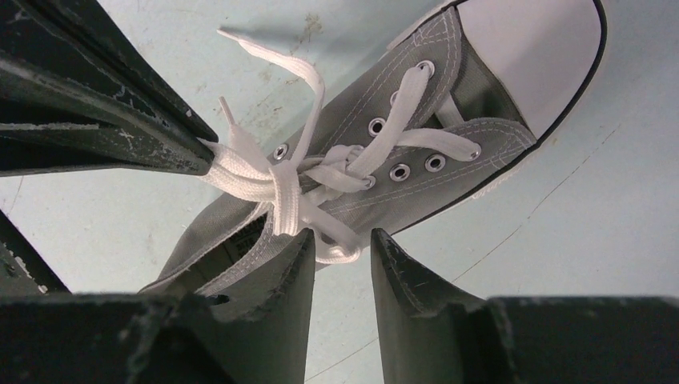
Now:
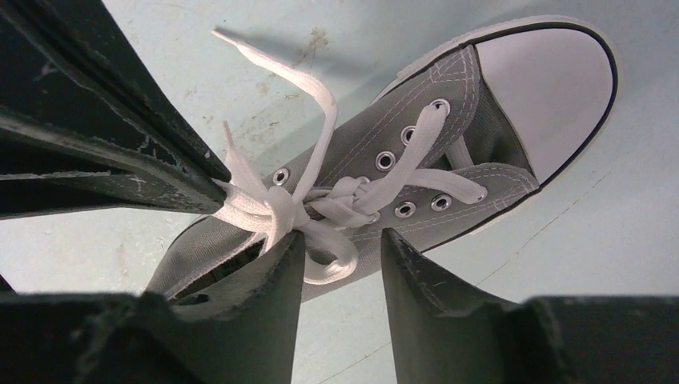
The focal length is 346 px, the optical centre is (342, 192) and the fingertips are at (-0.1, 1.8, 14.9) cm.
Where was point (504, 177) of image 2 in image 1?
[496, 131]
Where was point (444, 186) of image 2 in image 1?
[435, 144]
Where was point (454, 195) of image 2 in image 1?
[447, 153]
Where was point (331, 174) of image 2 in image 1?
[327, 145]
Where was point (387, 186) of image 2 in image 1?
[378, 148]
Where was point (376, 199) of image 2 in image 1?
[368, 162]
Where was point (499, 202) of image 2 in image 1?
[495, 159]
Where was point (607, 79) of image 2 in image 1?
[594, 22]
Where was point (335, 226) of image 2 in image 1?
[332, 192]
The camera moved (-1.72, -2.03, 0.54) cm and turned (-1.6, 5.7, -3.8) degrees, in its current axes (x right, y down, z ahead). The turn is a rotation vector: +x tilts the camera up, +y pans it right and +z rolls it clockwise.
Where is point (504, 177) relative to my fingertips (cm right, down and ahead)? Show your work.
Match in image 1: (496, 131)
Lens distortion: small
Corrected for the turn = (496, 131) rotated by (1.6, -5.7, 3.8) degrees = (461, 132)
Parallax in y = 132 - 177 = -45 px
Pixels from centre = 132 - 192 = -60 px
Depth = (focal length × move down - pixels from centre × move ahead) / parallax = (346 × (-2.03) - (-60) × 0.54) / (-45) = (-702.38 - (-32.4)) / (-45) = -669.98 / (-45) = 14.9 cm
Right of the camera = (x - centre x) × depth / focal length = (504 - 342) × 14.9 / 346 = 7.0 cm
Down from the camera = (y - centre y) × depth / focal length = (177 - 192) × 14.9 / 346 = -0.6 cm
Offset = (right, down, depth) - fingertips = (7.0, -0.6, 14.9) - (-0.1, 1.8, 14.9) = (7.1, -2.4, 0.0) cm
Between the fingers? no
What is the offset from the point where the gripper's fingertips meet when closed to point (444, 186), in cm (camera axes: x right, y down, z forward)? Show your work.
Match in image 1: (435, 144)
Lens distortion: small
Corrected for the turn = (435, 144) rotated by (1.6, -5.7, 3.8) degrees = (402, 140)
Parallax in y = 140 - 186 = -46 px
Pixels from centre = 140 - 192 = -52 px
Depth = (focal length × move down - pixels from centre × move ahead) / parallax = (346 × (-2.03) - (-52) × 0.54) / (-46) = (-702.38 - (-28.08)) / (-46) = -674.3 / (-46) = 14.7 cm
Right of the camera = (x - centre x) × depth / focal length = (444 - 342) × 14.7 / 346 = 4.3 cm
Down from the camera = (y - centre y) × depth / focal length = (186 - 192) × 14.7 / 346 = -0.3 cm
Offset = (right, down, depth) - fingertips = (4.3, -0.3, 14.7) - (-0.1, 1.8, 14.9) = (4.4, -2.1, -0.2) cm
Between the fingers? maybe
